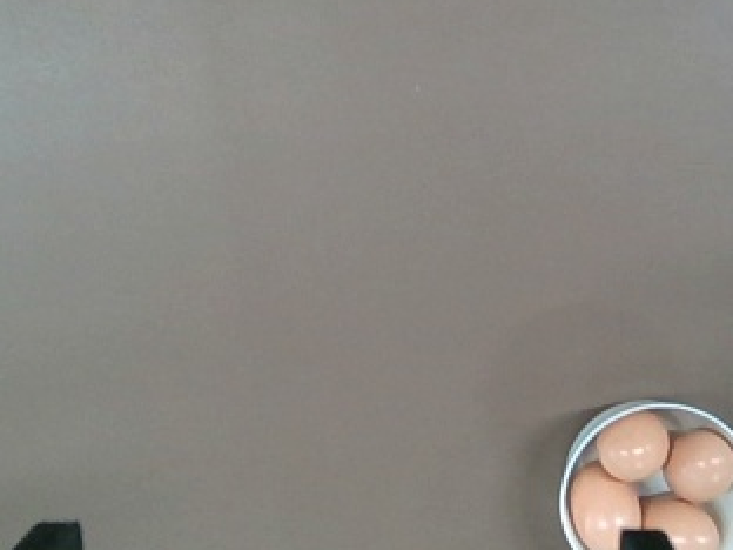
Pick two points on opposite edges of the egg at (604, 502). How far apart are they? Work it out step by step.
Real span: about 4.0 cm
Edges: (578, 535), (621, 482)
Span in the image = sqrt((621 - 578)^2 + (535 - 482)^2) = 68 px
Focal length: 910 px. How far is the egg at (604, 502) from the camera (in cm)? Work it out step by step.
Depth = focal length * real span / span in the image = 910 * 4.0 / 68 = 53.5 cm
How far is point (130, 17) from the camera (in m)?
0.543
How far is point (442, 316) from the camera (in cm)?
56.5
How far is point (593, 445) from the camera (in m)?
0.563
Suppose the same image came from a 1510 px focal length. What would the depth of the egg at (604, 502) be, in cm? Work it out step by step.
Depth = focal length * real span / span in the image = 1510 * 4.0 / 68 = 88.8 cm
